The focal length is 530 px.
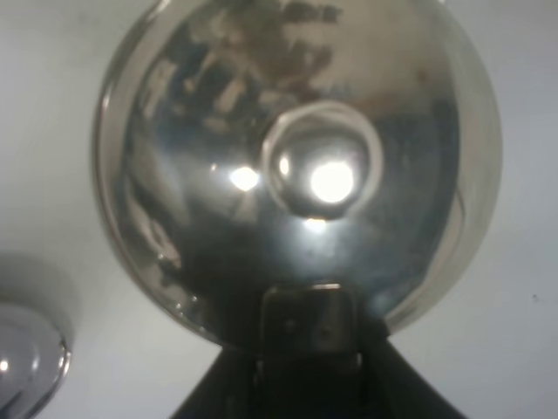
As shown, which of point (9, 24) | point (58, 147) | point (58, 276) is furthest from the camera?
point (58, 276)

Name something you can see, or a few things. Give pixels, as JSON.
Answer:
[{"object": "teapot", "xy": [297, 165]}]

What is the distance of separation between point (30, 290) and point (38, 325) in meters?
0.02

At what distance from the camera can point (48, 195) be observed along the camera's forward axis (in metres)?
0.20

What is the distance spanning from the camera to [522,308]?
0.29 meters

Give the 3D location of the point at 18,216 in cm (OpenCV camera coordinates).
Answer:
(-9.6, 0.2, 19.5)

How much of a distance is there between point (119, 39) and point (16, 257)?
0.302 feet

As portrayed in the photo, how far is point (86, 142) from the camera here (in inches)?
7.72

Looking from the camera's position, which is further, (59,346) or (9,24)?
(59,346)

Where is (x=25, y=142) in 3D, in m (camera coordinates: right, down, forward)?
(-0.086, -0.023, 0.181)

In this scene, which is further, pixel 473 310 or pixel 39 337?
pixel 473 310

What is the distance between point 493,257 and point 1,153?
0.23m

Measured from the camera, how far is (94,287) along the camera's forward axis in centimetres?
24.0

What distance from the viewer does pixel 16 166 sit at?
18.4 centimetres

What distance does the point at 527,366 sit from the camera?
0.30 metres

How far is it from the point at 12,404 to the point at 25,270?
0.07 meters

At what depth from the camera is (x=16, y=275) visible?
210 mm

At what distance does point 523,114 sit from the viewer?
0.27 m
